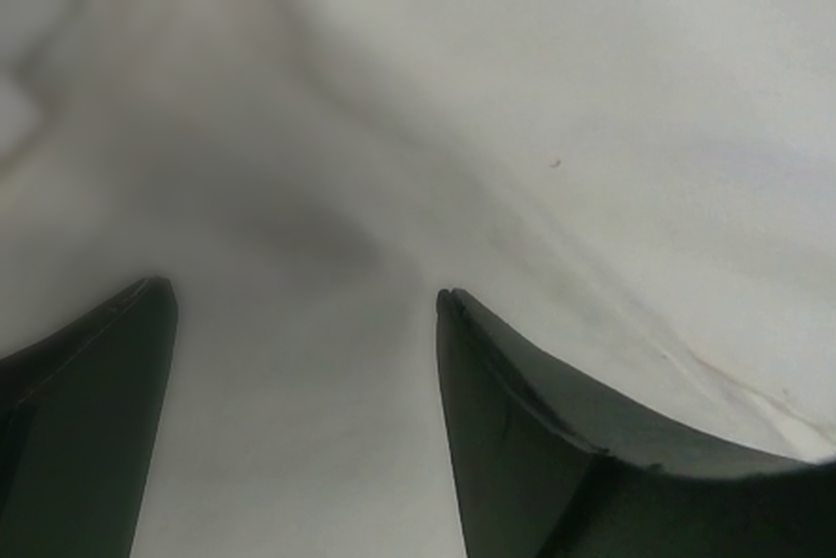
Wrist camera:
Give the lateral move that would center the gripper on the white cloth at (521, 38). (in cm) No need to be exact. right: 5 centimeters
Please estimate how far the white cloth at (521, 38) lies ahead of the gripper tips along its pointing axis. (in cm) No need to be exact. 6 centimeters
